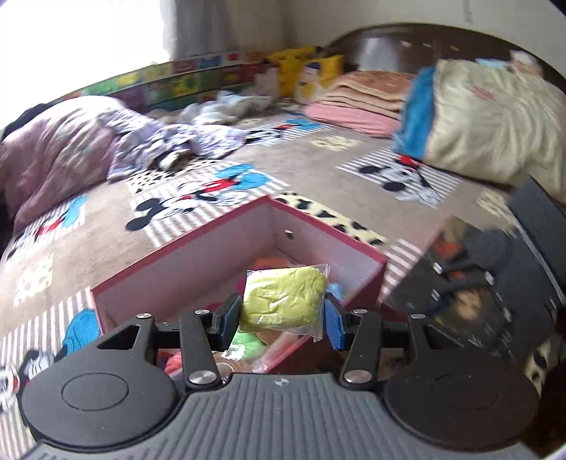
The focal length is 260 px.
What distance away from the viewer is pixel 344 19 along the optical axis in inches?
48.45

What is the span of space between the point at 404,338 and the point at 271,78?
5.998 feet

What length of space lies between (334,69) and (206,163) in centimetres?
98.9

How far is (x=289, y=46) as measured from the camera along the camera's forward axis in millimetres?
1656

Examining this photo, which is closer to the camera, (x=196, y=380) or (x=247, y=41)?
(x=196, y=380)

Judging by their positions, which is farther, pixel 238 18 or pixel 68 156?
pixel 238 18

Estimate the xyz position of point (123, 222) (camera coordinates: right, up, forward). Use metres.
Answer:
(-0.382, 0.032, 0.562)

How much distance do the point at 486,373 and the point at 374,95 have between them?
1132 mm

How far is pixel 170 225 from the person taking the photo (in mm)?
528

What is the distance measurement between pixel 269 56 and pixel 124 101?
1.017 m

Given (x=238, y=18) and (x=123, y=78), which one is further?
(x=238, y=18)

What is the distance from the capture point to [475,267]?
19.4 centimetres

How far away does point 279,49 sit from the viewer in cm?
162.6

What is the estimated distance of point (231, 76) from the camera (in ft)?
4.991

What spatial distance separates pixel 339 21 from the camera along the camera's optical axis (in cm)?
126.5

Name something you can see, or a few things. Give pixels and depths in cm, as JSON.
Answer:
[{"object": "open pink box", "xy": [332, 237], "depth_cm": 31.1}, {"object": "red box", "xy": [198, 261], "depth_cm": 33.8}, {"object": "yellow-green clay bag", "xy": [284, 299], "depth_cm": 13.8}]

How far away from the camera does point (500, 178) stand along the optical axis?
0.541 m

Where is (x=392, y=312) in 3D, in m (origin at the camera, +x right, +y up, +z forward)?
(0.136, -0.093, 0.294)
